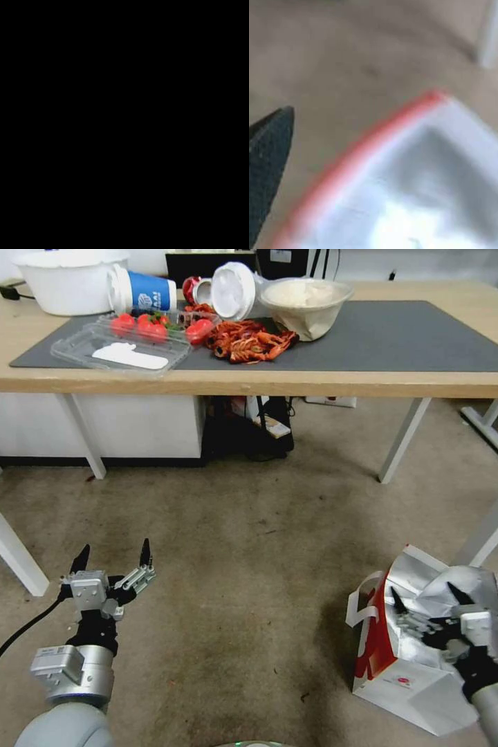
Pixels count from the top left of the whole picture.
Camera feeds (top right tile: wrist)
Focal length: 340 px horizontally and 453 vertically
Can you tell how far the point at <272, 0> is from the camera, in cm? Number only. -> 94.1
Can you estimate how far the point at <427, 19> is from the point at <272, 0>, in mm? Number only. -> 430
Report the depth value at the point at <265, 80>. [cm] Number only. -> 74.4
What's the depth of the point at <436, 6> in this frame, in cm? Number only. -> 104.5
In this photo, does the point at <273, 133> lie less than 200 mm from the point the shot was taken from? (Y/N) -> Y
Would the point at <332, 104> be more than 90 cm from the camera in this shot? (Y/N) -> N
